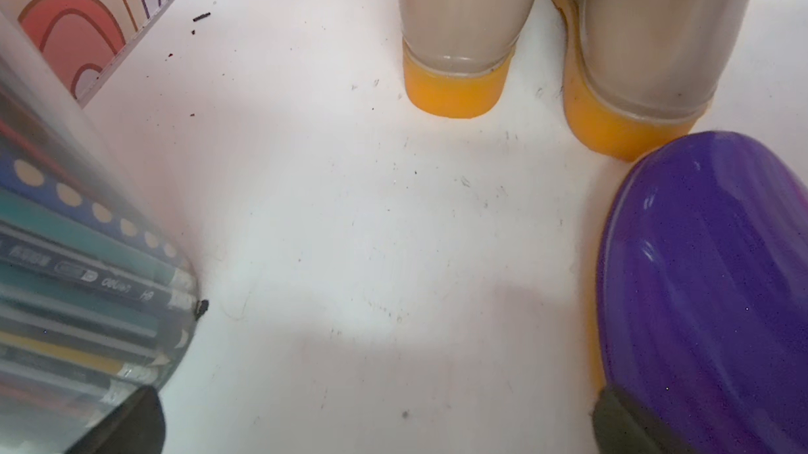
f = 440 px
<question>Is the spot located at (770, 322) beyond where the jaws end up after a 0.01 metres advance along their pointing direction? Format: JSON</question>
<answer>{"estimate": true}</answer>
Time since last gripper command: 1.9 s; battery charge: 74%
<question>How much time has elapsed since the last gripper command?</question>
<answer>The time elapsed since the last gripper command is 1.9 s.</answer>
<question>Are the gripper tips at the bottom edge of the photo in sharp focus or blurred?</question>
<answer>Blurred</answer>
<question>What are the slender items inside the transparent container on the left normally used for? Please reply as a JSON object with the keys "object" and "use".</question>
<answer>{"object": "pencils", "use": "writing or drawing"}</answer>
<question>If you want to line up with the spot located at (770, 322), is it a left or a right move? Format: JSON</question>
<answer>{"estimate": "right"}</answer>
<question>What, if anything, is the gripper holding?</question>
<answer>Nothing</answer>
